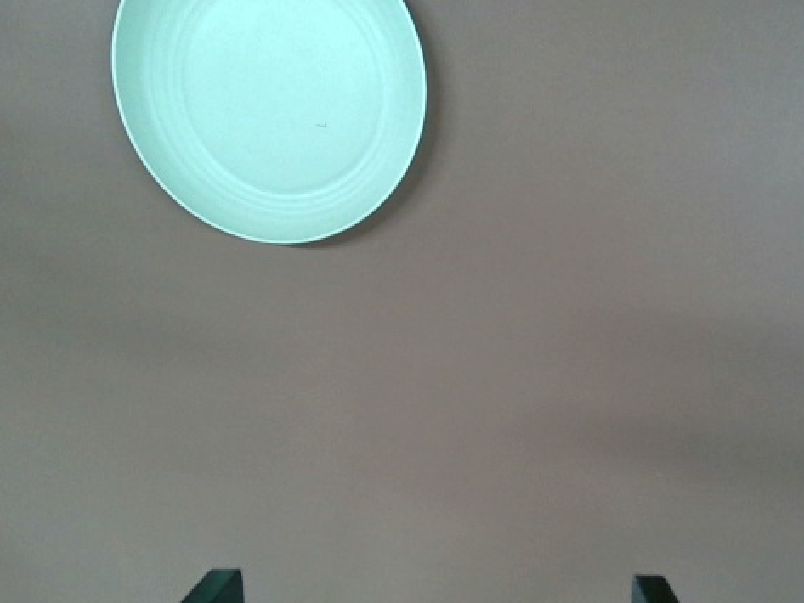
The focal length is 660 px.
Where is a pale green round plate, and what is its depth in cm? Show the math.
Pixel: (269, 68)
Endpoints: (116, 90), (425, 90)
Apparent span = 425 - 116 = 309 px
True span ≈ 22.6 cm
Depth = focal length * true span / apparent span = 660 * 22.6 / 309 = 48.3 cm
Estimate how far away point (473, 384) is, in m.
0.563
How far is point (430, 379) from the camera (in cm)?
56.3
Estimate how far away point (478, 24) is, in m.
0.475
